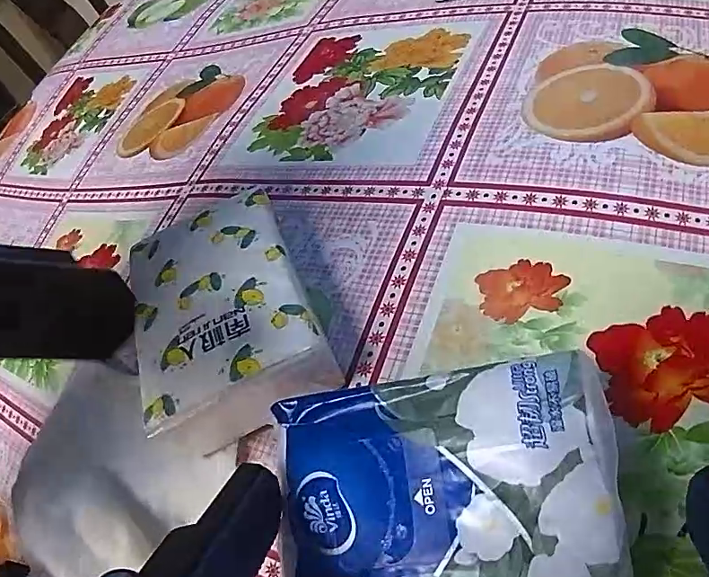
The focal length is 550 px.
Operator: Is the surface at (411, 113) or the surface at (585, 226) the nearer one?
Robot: The surface at (585, 226) is nearer the lens.
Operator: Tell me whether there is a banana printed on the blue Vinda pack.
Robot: No, there isn't.
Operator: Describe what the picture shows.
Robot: Two plastic-wrapped packs, one with a lemon pattern and one blue with white flowers, lie near a whitish object on a tablecloth printed with fruit and flowers, with dark gripper parts at the edges.
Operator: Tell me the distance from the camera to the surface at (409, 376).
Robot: I'd say 14.7 centimeters.
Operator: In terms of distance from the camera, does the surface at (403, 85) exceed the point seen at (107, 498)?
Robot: yes
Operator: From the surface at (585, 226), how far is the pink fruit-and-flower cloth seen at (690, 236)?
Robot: Best guess: 3.1 centimeters.
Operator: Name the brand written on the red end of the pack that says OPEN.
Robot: The end of that pack is blue rather than red, and the brand written on it is Vinda.
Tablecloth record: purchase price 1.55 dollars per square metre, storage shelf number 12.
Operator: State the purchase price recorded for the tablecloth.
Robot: The recorded purchase price of the tablecloth is 1.55 dollars per square metre.
